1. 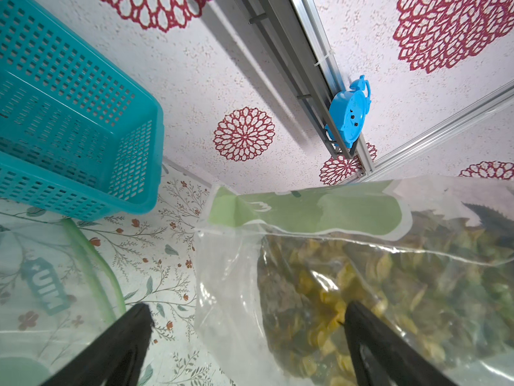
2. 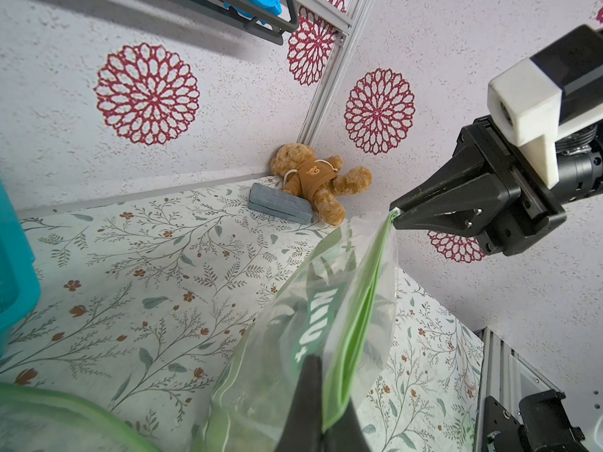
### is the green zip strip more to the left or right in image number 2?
Left

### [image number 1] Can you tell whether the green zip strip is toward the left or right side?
Left

